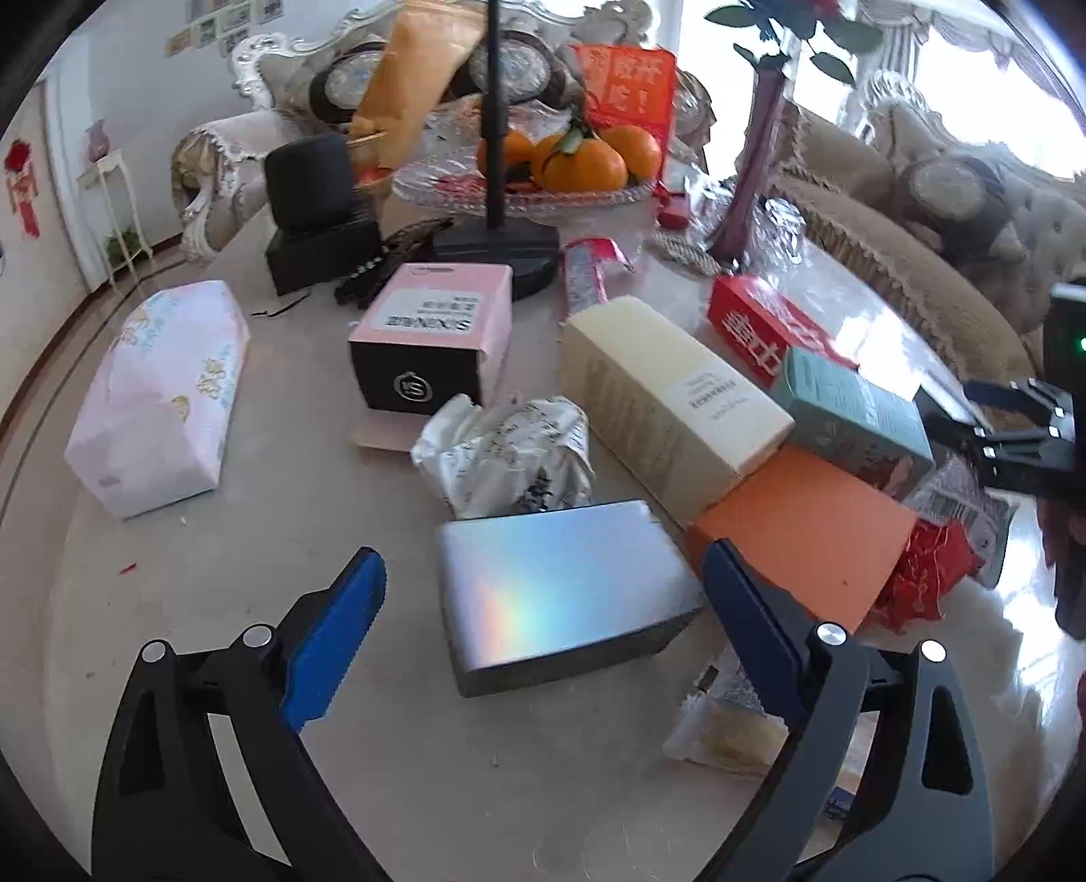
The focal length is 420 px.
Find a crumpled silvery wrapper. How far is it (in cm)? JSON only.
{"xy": [506, 454], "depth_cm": 13.3}
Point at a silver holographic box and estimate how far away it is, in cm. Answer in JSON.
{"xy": [564, 584], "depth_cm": 10.4}
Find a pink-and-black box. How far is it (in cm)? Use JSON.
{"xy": [435, 339], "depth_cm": 16.2}
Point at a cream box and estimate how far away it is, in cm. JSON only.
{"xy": [672, 400], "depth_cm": 14.1}
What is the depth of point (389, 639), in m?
0.126
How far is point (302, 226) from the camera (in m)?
0.259
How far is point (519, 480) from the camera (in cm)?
12.9
